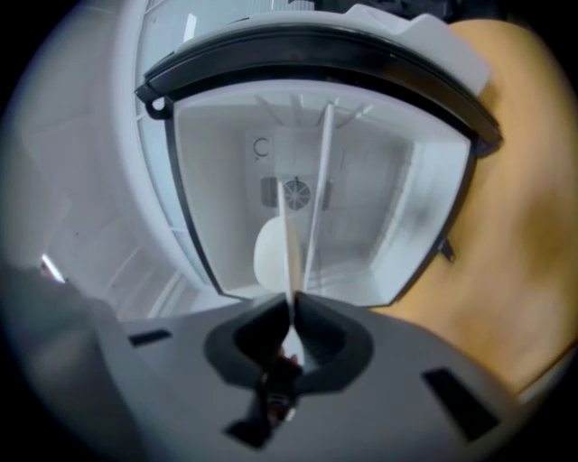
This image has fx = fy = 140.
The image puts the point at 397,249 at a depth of 26 centimeters.
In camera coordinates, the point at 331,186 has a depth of 33 centimeters.
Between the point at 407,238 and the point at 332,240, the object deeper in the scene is the point at 332,240.
